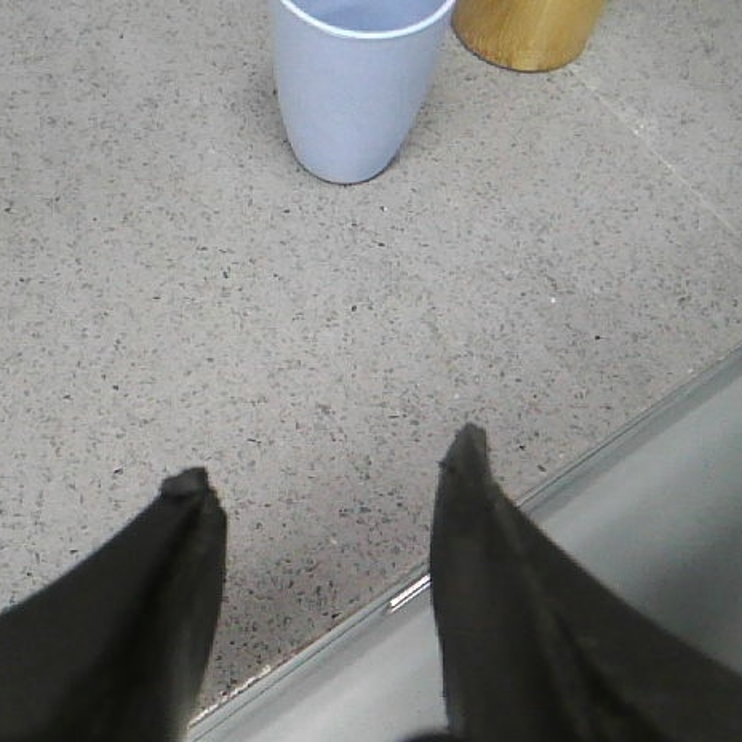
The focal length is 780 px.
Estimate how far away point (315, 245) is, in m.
0.380
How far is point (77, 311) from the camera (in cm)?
35.5
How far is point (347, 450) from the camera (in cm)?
33.5
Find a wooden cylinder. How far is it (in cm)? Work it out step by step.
Position in the image: (526, 35)
Endpoints: (458, 35), (589, 35)
Size in pixels = 589 - 458 = 131 px
Physical size ≈ 7.1 cm
Distance from the camera = focal length × physical size / size in pixels = 780 × 7.1 / 131 = 42.3 cm
